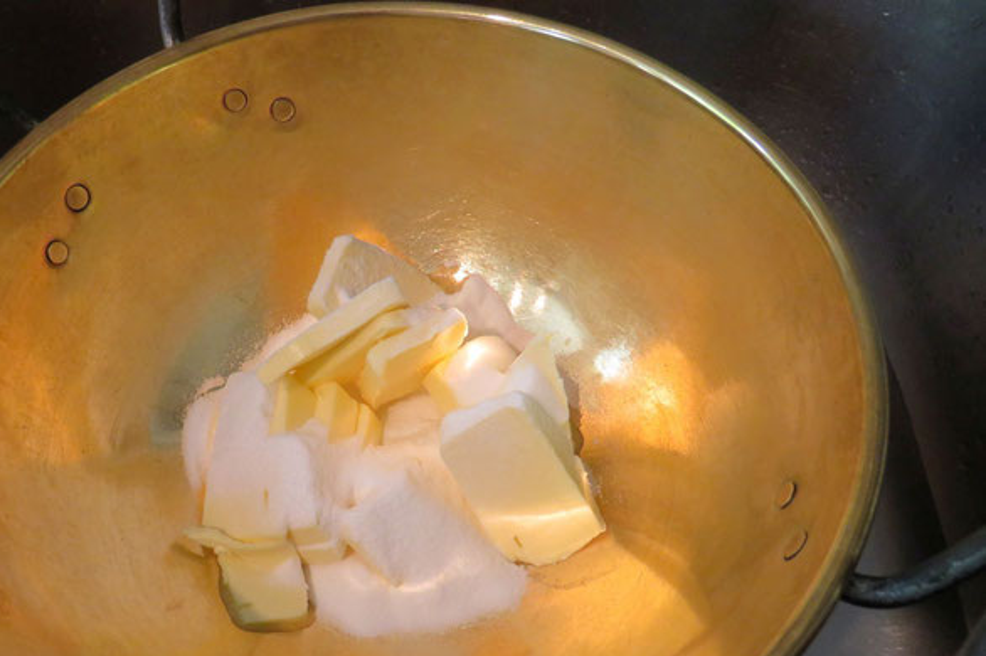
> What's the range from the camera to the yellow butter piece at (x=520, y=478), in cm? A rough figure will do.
35 centimetres.
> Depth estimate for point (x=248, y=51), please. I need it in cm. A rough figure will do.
38 centimetres.
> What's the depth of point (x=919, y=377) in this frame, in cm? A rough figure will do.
40 centimetres.
